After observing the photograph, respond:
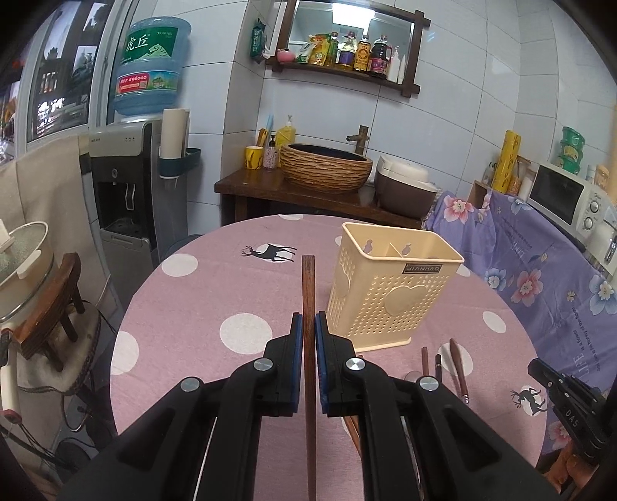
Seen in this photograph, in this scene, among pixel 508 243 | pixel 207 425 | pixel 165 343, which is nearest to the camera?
pixel 207 425

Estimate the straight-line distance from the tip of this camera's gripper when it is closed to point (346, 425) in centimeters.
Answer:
16.7

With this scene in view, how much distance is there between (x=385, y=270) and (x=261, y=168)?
1006 millimetres

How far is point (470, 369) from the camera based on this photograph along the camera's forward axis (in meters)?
0.279

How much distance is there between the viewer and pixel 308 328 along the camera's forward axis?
12.1cm

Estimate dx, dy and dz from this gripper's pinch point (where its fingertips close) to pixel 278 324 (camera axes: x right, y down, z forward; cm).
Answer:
(-4.2, 5.7, 18.9)

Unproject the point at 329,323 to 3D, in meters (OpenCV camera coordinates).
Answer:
(0.027, 0.085, 0.301)

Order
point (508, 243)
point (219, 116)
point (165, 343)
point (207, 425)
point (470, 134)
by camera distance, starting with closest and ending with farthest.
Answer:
1. point (207, 425)
2. point (165, 343)
3. point (219, 116)
4. point (508, 243)
5. point (470, 134)

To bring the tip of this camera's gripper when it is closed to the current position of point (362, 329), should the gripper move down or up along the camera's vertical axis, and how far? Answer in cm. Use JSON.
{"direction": "down", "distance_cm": 5.2}

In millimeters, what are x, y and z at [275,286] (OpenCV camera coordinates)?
(-56, 46, 386)

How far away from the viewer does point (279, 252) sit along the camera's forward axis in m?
0.474

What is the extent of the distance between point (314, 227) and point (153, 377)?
489 millimetres

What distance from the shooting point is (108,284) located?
2.627ft

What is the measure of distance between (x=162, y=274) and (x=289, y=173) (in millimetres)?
646

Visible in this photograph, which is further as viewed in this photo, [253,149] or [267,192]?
[253,149]

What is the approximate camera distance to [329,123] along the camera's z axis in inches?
41.76

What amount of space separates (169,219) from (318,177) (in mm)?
600

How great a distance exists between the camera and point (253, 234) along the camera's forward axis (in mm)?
518

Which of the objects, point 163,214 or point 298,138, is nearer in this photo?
point 163,214

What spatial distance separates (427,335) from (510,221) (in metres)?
0.920

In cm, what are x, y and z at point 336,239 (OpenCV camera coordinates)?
(6.6, -4.6, 56.3)

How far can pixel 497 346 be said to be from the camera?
32.0cm

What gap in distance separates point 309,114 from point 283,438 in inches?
49.20

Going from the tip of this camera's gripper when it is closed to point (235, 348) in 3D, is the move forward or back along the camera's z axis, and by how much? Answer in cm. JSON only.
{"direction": "forward", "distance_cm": 14.1}

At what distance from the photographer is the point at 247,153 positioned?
3.299 ft

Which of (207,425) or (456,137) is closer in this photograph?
(207,425)

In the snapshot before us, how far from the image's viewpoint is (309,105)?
101.6 cm
